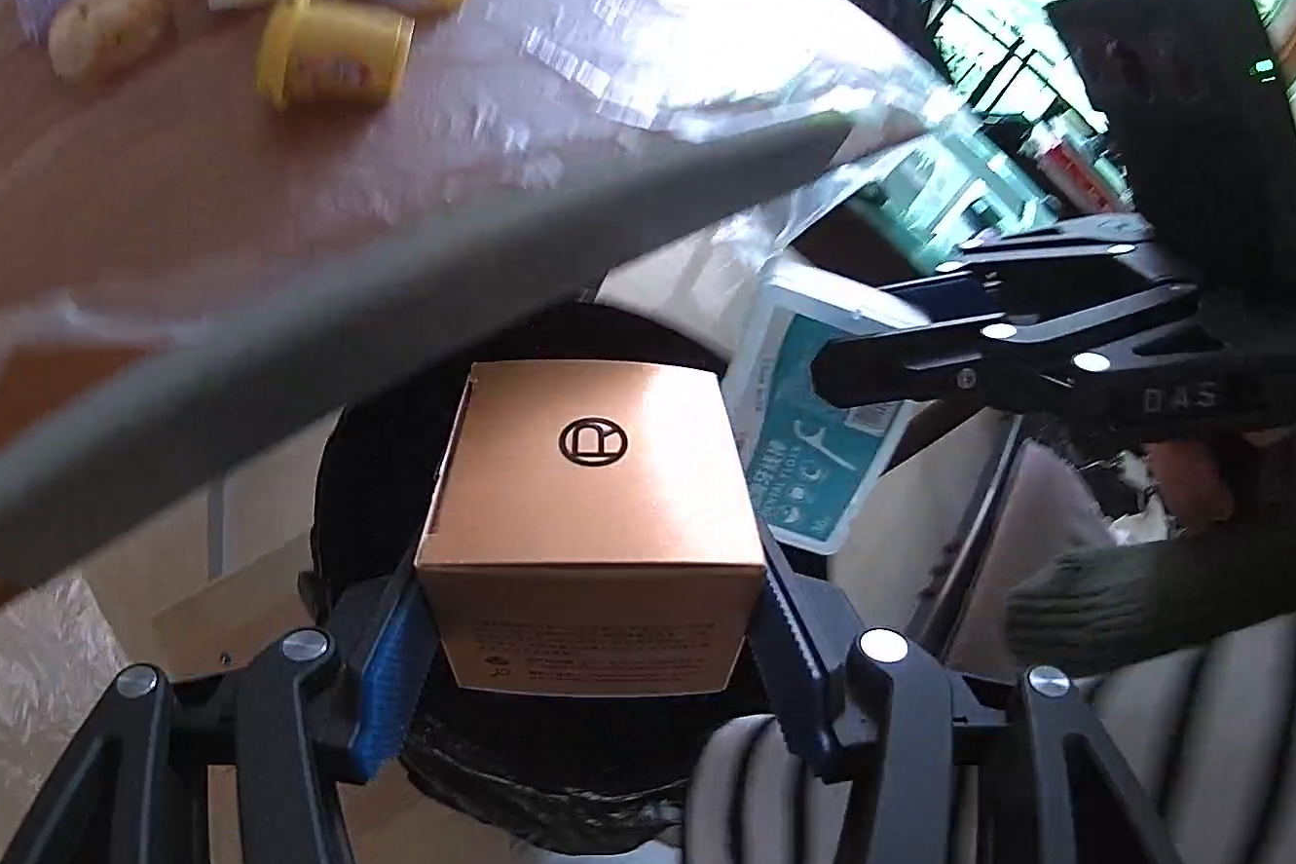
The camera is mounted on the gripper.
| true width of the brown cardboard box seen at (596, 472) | 5.6 cm |
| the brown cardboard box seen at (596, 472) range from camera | 10.7 cm |
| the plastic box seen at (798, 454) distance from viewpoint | 17.7 cm |
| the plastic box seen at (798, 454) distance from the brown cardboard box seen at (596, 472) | 9.4 cm |
